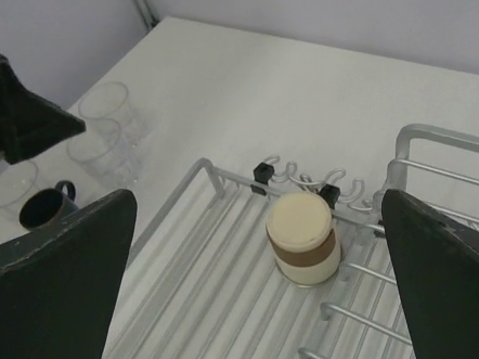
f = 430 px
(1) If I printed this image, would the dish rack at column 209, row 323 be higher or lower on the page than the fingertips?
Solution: lower
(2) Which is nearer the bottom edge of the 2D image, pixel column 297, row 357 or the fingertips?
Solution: pixel column 297, row 357
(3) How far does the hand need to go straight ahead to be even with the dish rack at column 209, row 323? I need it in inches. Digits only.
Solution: 2.9
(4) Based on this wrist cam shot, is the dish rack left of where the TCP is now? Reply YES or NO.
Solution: YES
